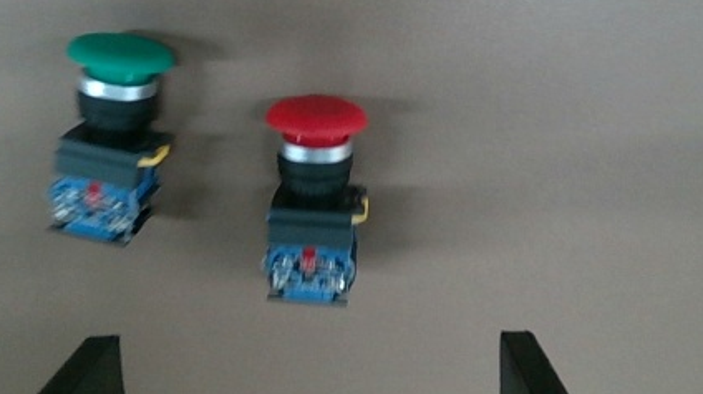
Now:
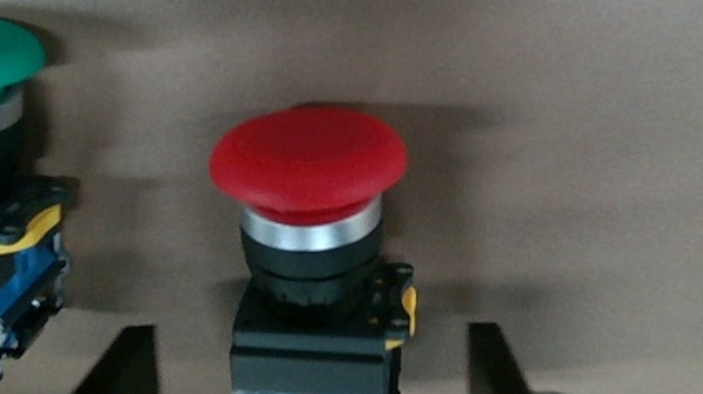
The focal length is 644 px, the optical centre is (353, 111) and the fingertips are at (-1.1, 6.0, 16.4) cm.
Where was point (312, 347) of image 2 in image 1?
[312, 219]
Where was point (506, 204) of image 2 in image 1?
[420, 155]
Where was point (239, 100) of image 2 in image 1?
[274, 91]
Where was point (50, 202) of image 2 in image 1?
[164, 142]
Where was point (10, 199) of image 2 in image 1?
[142, 139]
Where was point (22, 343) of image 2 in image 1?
[138, 226]
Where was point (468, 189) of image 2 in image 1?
[399, 147]
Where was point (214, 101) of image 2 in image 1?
[260, 92]
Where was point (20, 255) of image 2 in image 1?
[148, 170]
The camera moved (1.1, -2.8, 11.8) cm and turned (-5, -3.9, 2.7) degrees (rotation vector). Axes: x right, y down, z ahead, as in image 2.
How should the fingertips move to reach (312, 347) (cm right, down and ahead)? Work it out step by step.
In image 1: (312, 219)
Lens distortion: small
Without the rotation = (312, 219) rotated by (5, 3.9, -2.7) degrees = (360, 163)
Disparity in y = 163 - 347 = -184 px
Pixels from centre = 163 - 111 = 52 px
Depth = (focal length × move down - pixels from centre × move ahead) / disparity = (644 × (-2.8) - 52 × 11.8) / (-184) = (-1803.2 - 613.6) / (-184) = -2416.8 / (-184) = 13.1 cm
Right of the camera = (x - centre x) × depth / focal length = (312 - 353) × 13.1 / 644 = -0.8 cm
Down from the camera = (y - centre y) × depth / focal length = (347 - 111) × 13.1 / 644 = 4.8 cm
Offset = (right, down, depth) - fingertips = (-0.8, 4.8, 13.1) - (-1.1, 6.0, 16.4) = (0.3, -1.2, -3.3) cm
If I closed now, would that point be between the fingertips? maybe
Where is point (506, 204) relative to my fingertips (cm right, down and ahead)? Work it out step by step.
In image 1: (420, 155)
Lens distortion: small
Without the rotation = (420, 155) rotated by (5, 3.9, -2.7) degrees = (465, 95)
Disparity in y = 95 - 204 = -109 px
Pixels from centre = 95 - 111 = -16 px
Depth = (focal length × move down - pixels from centre × move ahead) / disparity = (644 × (-2.8) - (-16) × 11.8) / (-109) = (-1803.2 - (-188.8)) / (-109) = -1614.4 / (-109) = 14.8 cm
Right of the camera = (x - centre x) × depth / focal length = (506 - 353) × 14.8 / 644 = 3.5 cm
Down from the camera = (y - centre y) × depth / focal length = (204 - 111) × 14.8 / 644 = 2.1 cm
Offset = (right, down, depth) - fingertips = (3.5, 2.1, 14.8) - (-1.1, 6.0, 16.4) = (4.6, -3.9, -1.6) cm
If I closed now, would that point be between the fingertips? no
